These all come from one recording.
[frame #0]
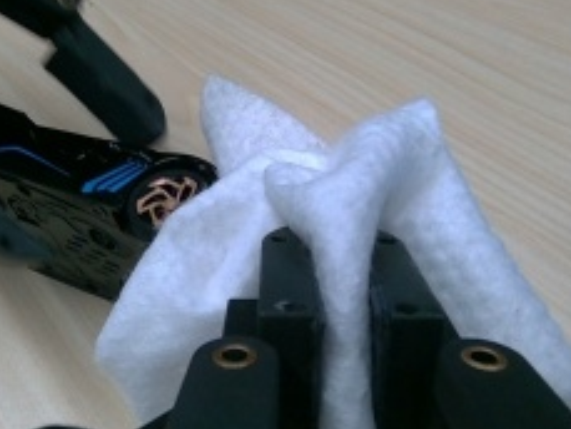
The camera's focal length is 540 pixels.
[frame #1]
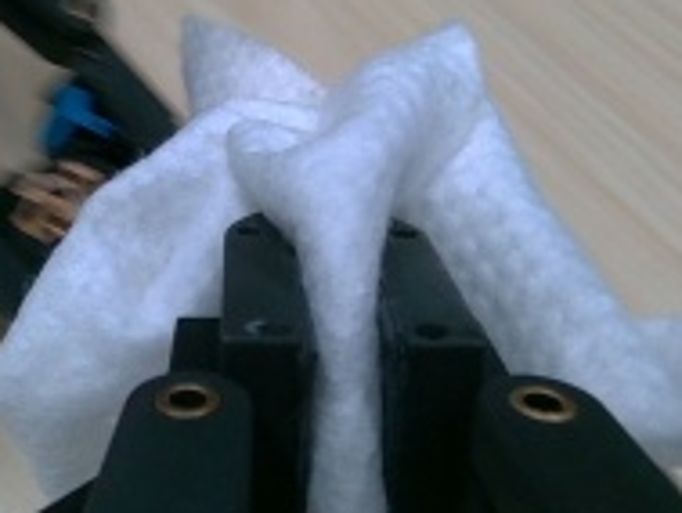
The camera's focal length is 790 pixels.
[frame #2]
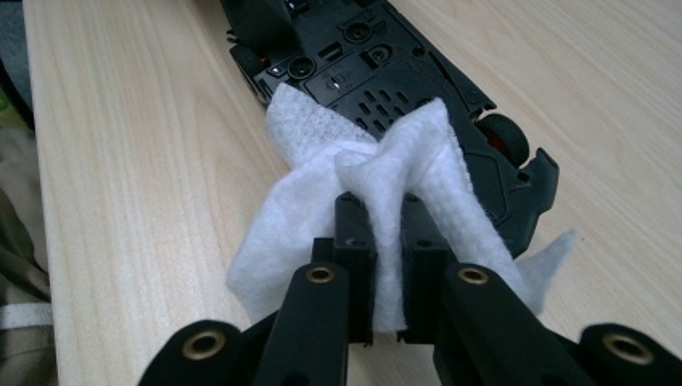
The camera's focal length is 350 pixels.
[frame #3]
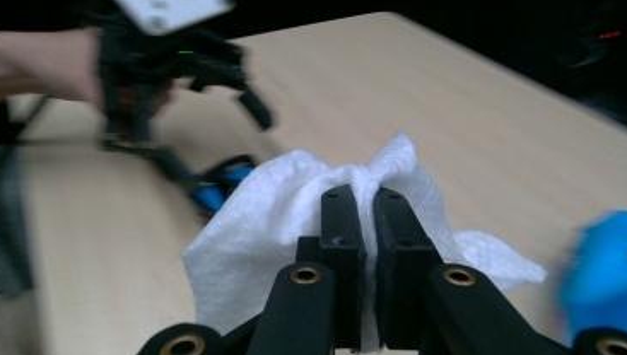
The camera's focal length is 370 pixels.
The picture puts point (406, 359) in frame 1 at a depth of 7.4 cm.
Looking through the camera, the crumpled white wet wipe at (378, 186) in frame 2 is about 8.7 cm away.
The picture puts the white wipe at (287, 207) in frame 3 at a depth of 9.4 cm.
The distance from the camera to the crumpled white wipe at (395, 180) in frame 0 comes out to 10.0 cm.
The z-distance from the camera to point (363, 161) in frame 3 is 37.5 cm.
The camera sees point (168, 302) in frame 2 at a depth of 11.8 cm.
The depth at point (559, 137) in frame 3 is 41.3 cm.
